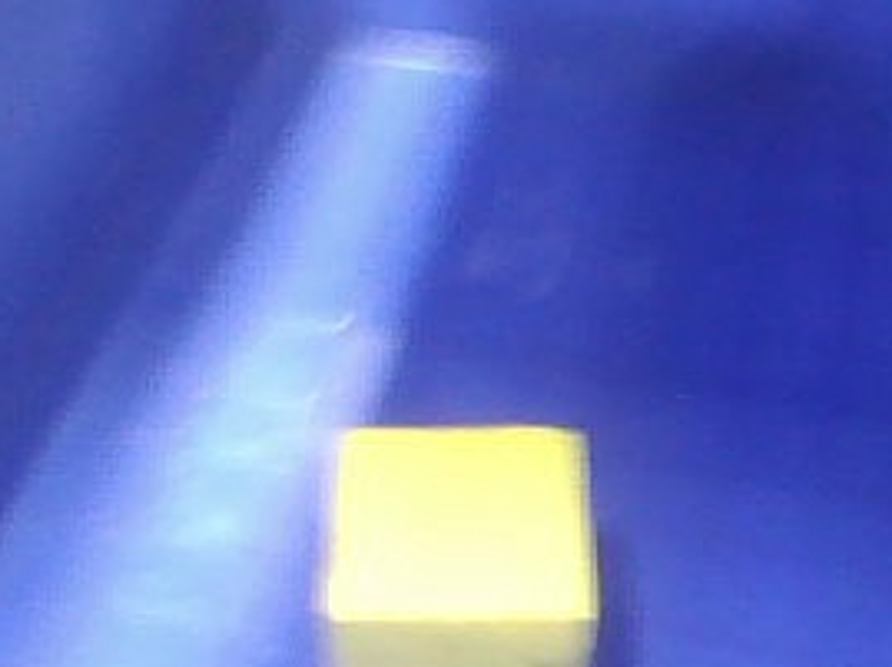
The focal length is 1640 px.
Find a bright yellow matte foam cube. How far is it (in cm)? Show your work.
Position in the image: (462, 582)
Edge pixels: (323, 595), (595, 595)
Apparent size = 595 − 323 = 272 px
True size ≈ 5.9 cm
Depth = focal length × true size / apparent size = 1640 × 5.9 / 272 = 35.6 cm
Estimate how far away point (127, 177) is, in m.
0.528
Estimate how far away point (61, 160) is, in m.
0.484
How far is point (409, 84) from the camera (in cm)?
60.0
